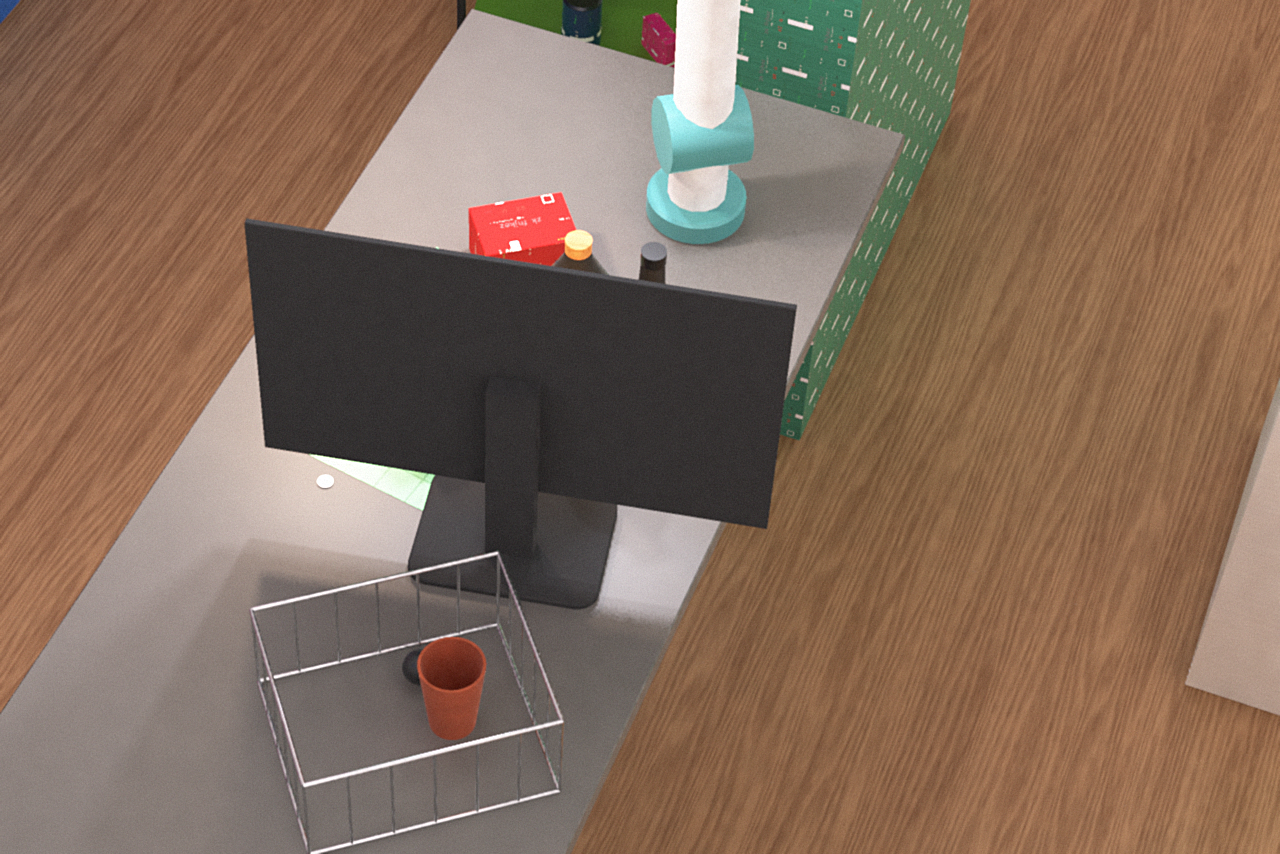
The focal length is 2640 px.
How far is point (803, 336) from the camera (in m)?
3.259
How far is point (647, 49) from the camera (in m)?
4.967
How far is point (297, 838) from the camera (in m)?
2.753
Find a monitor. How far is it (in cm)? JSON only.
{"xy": [518, 397], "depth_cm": 279.6}
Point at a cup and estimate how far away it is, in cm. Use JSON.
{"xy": [452, 685], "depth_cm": 285.3}
